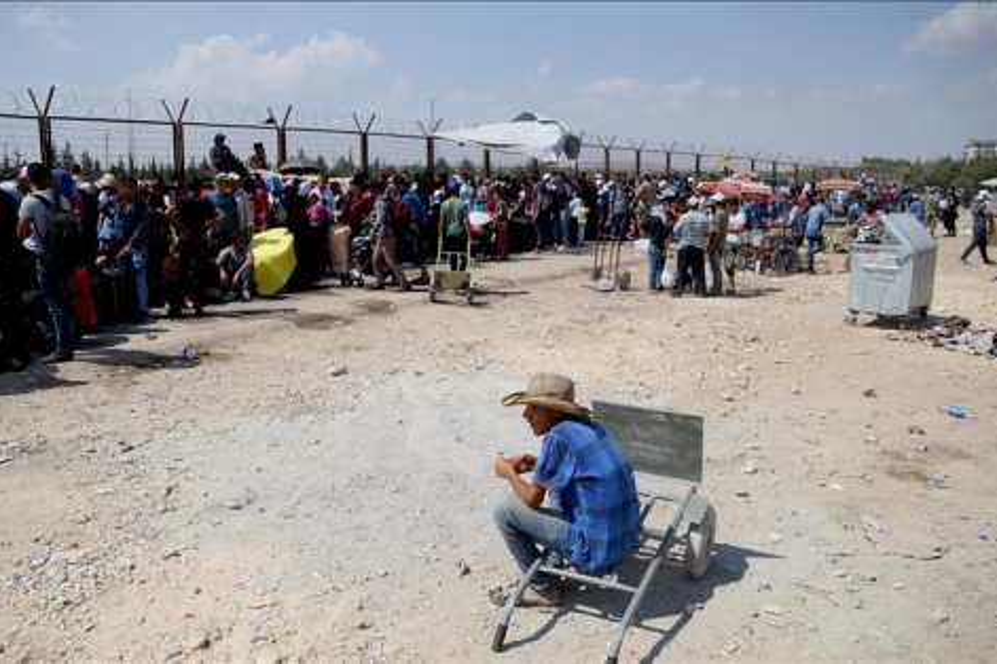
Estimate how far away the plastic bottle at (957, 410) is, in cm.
748.2
